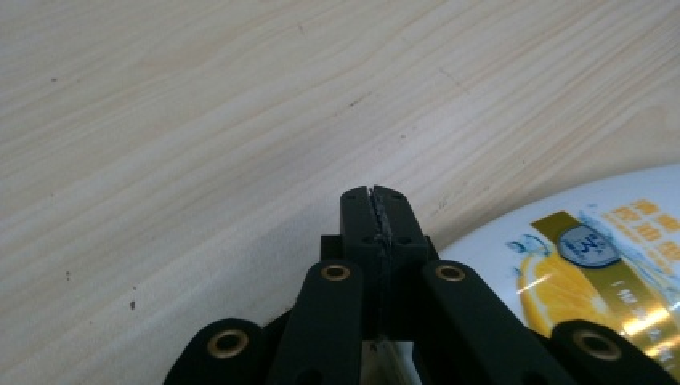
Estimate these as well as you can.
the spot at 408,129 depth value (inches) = 6.0
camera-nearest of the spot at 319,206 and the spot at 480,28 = spot at 319,206
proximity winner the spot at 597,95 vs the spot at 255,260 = spot at 255,260
